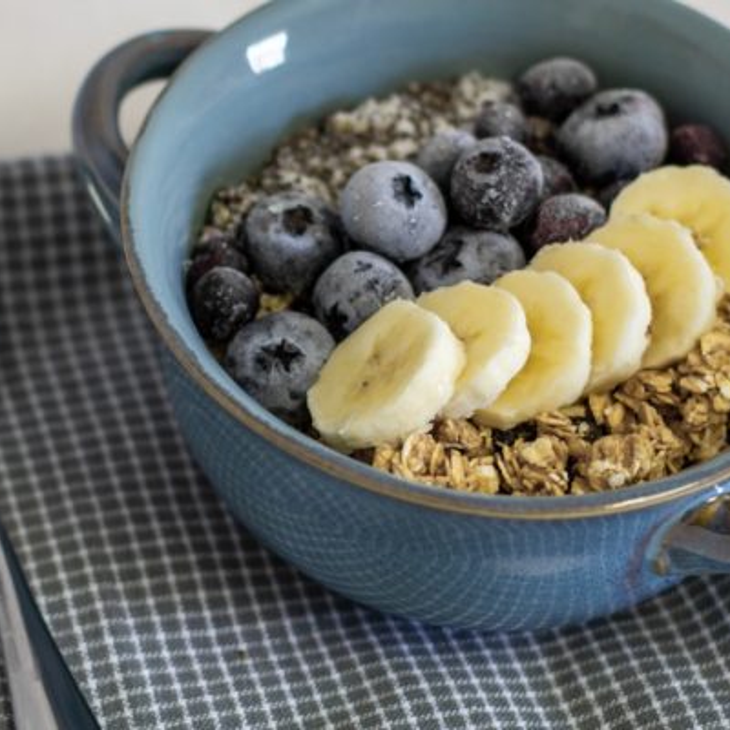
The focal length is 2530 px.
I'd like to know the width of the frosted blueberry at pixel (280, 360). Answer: Best guess: 1.8 cm.
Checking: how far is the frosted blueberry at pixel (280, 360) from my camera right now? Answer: 45.1 cm.
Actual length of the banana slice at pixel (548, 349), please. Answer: It measures roughly 2.6 cm.
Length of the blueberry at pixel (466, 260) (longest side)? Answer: I make the blueberry at pixel (466, 260) about 2.1 cm.
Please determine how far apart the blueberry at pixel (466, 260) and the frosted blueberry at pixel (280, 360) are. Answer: Approximately 4.2 cm.
